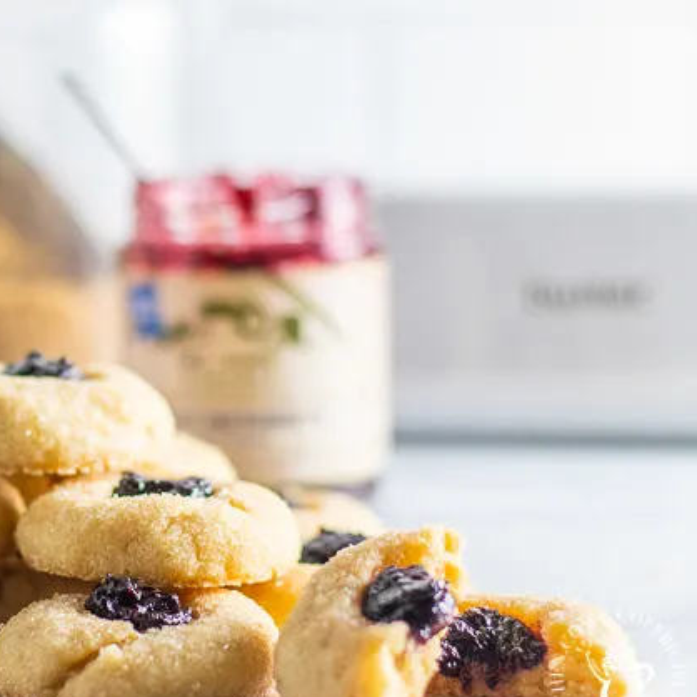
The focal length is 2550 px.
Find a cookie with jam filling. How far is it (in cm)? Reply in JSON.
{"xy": [160, 532], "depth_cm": 45.4}
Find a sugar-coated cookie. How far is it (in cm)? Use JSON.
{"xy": [135, 652], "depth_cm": 43.7}
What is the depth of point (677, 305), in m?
0.745
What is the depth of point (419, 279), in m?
0.755
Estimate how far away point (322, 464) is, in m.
0.606
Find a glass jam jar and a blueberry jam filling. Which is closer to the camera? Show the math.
Glass jam jar: pixel (267, 324), depth ≈ 59.9 cm
Blueberry jam filling: pixel (135, 604), depth ≈ 44.9 cm
Comparison: 44.9 < 59.9
Closer to the camera: blueberry jam filling
